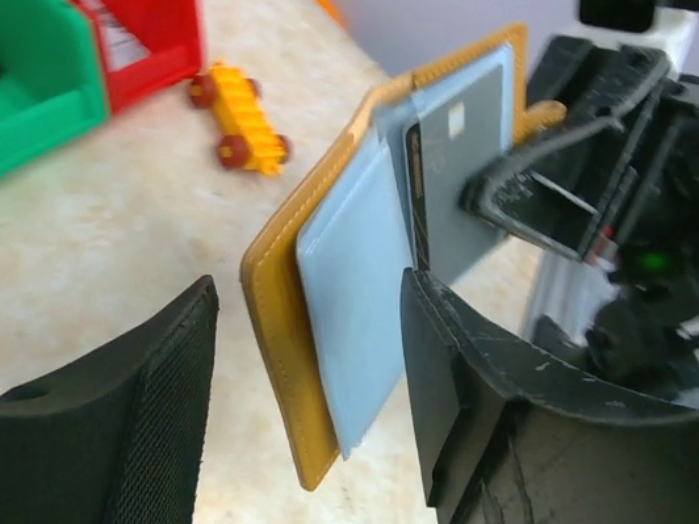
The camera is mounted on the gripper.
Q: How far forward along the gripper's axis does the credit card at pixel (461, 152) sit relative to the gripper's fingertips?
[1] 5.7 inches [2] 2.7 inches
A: 2
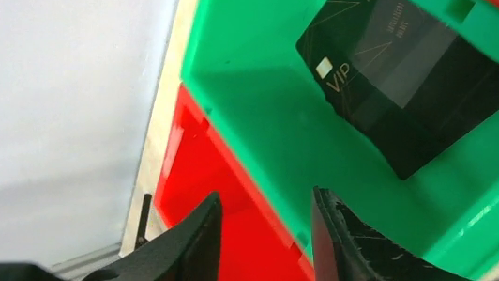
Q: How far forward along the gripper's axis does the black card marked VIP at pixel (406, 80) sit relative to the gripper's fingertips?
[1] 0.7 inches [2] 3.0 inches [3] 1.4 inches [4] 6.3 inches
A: 2
